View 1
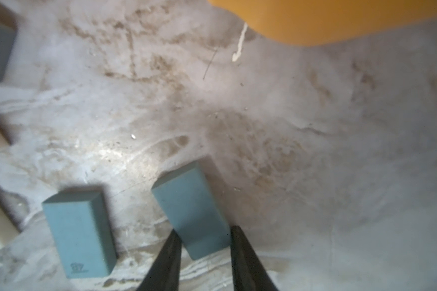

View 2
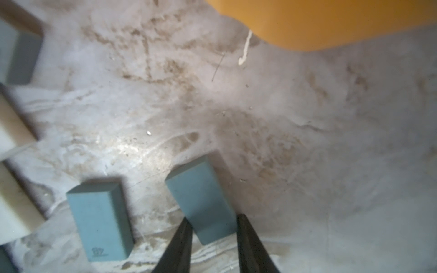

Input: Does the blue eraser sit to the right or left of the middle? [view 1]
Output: left
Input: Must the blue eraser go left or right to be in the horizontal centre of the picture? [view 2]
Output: right
